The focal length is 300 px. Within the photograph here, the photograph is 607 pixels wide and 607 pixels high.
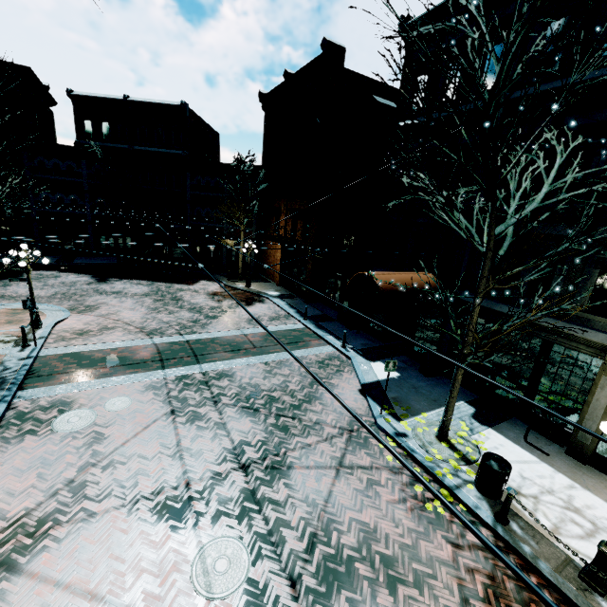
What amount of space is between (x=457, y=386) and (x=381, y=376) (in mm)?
4192

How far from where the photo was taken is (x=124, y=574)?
5.21 metres

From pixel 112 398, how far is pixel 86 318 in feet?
26.7

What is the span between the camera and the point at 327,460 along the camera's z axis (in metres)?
8.08

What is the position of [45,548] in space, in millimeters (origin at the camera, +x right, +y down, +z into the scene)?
(-4657, 4418, 5469)

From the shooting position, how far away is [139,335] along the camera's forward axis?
14227 millimetres

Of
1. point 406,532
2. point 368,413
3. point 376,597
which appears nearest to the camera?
point 376,597

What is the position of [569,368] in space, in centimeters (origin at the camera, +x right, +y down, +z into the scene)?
(807, 197, 920)

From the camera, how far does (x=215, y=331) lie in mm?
15523

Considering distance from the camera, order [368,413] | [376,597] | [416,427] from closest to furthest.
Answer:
1. [376,597]
2. [416,427]
3. [368,413]

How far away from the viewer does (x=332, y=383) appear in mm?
11820

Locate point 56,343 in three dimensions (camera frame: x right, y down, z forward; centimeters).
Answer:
(-1032, 168, 1267)

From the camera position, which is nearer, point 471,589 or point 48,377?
point 471,589

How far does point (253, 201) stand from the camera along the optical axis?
90.7 feet

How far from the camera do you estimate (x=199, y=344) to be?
45.6ft

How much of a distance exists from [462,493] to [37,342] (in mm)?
15733

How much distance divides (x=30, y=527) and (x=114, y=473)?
5.06 ft

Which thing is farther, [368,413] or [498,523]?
[368,413]

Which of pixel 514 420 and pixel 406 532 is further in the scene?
pixel 514 420

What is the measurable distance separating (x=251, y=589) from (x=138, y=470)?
12.3 ft

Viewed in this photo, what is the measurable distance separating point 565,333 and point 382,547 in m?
7.86

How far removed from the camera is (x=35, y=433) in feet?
26.2

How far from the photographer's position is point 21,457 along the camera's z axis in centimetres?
724
